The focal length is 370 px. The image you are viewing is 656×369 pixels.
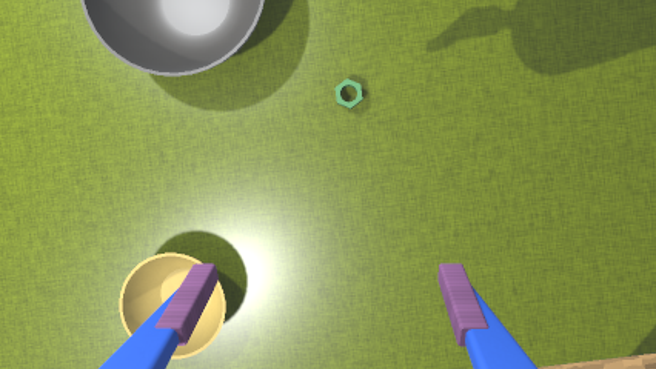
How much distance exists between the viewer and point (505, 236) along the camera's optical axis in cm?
37.4

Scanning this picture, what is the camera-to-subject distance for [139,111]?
0.391 metres

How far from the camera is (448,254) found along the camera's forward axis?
382mm

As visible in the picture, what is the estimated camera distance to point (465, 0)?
1.145 feet

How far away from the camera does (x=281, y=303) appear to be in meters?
0.403

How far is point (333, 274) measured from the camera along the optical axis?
39.4cm

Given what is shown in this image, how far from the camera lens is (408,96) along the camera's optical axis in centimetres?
36.5

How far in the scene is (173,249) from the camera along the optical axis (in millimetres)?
405

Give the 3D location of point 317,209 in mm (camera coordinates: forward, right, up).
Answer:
(387, -9, -25)
